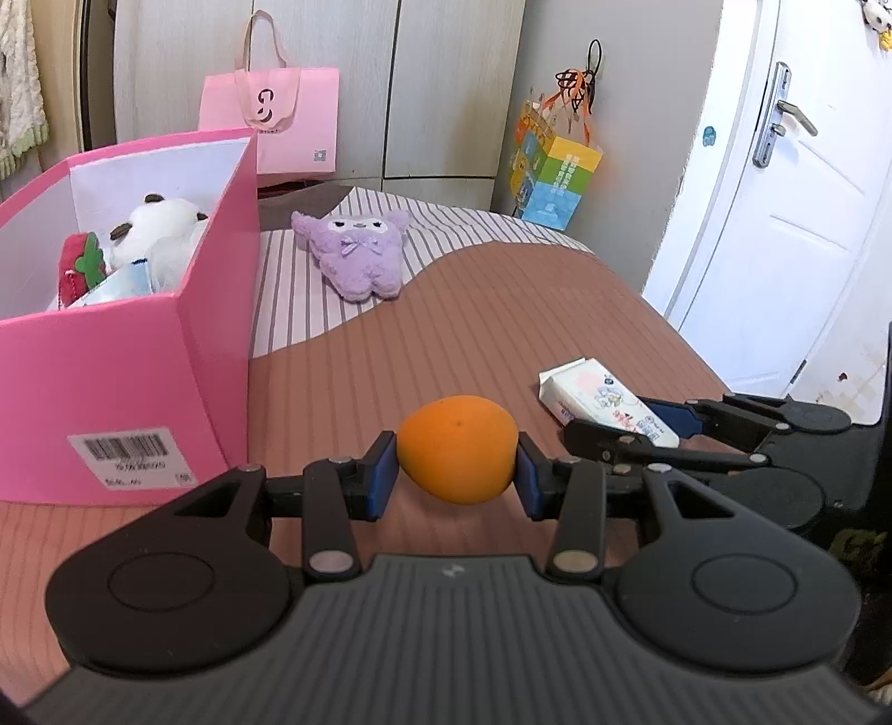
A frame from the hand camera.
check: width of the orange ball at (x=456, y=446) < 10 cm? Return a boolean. true
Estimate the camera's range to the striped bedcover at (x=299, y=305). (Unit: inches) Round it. 11 in, roughly.
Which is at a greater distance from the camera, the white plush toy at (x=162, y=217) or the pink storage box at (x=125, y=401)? The white plush toy, by depth.
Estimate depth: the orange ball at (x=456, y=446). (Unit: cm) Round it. Approximately 13 cm.
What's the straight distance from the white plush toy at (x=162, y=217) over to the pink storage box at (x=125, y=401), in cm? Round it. roughly 19 cm
